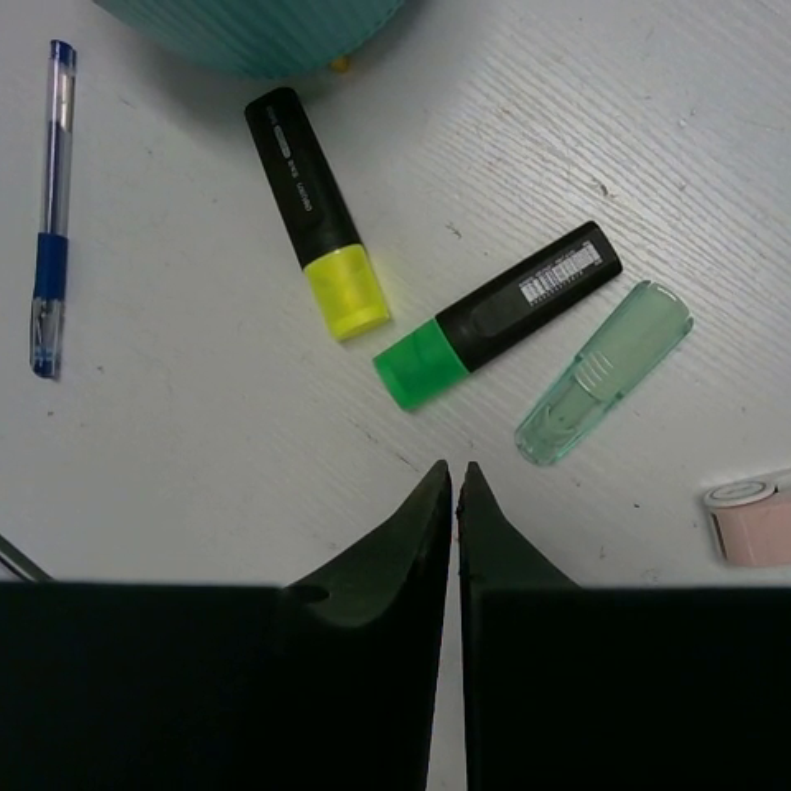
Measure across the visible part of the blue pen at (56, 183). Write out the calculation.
True size ≈ 15.0 cm
Endpoints: (43, 376), (66, 44)
Size in the image = √((66 - 43)² + (376 - 44)²) = 333 px
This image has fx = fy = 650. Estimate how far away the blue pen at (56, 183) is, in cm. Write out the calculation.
Depth = focal length × true size / size in the image = 650 × 15.0 / 333 = 29.3 cm
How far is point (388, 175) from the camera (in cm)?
27.0
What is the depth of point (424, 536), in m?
0.100
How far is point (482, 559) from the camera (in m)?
0.090
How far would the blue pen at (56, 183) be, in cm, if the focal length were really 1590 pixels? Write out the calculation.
Depth = focal length × true size / size in the image = 1590 × 15.0 / 333 = 71.6 cm
